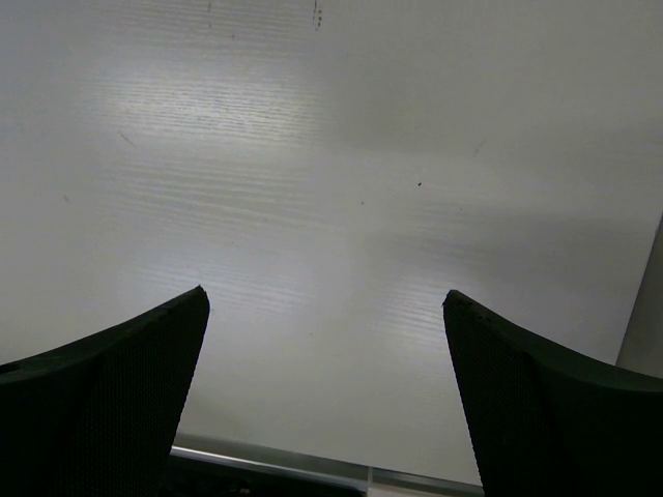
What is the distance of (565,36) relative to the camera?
241 millimetres

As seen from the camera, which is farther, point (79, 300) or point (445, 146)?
point (79, 300)

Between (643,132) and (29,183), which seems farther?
(29,183)

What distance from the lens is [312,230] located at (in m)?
0.292

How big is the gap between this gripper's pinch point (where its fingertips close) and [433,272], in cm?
15.7

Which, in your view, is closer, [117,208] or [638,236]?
[638,236]

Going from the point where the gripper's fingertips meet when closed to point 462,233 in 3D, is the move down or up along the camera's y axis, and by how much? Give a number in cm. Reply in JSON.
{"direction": "up", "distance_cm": 2.7}

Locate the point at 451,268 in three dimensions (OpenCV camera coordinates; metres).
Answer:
(0.078, 0.016, 0.286)

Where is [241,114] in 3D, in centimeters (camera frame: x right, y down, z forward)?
(-6.8, -9.0, 27.8)

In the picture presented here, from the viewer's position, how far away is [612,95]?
246 mm

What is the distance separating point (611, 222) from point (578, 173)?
4.0 centimetres

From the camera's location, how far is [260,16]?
0.856ft

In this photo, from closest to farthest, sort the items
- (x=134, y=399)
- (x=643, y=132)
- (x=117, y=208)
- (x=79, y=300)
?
(x=134, y=399), (x=643, y=132), (x=117, y=208), (x=79, y=300)

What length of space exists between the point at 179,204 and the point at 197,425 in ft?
0.635

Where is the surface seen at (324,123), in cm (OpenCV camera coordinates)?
(-1.1, -8.2, 27.3)

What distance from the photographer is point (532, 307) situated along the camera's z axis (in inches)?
11.24

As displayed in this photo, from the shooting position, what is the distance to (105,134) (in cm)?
29.5

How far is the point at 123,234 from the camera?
31.3cm

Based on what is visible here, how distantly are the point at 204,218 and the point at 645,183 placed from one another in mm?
299

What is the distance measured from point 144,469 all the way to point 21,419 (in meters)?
0.049

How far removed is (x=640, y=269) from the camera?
0.269 metres

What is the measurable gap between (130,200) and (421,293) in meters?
0.228

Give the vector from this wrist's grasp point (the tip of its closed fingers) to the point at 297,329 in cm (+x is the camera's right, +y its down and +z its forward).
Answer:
(-2.7, 4.6, 16.5)

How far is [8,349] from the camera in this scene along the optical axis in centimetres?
35.7

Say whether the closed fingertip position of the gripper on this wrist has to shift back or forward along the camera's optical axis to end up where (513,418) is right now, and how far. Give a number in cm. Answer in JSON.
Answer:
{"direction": "back", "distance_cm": 6.0}

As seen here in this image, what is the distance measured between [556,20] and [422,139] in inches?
4.06

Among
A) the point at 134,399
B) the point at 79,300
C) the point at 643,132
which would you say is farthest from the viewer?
the point at 79,300
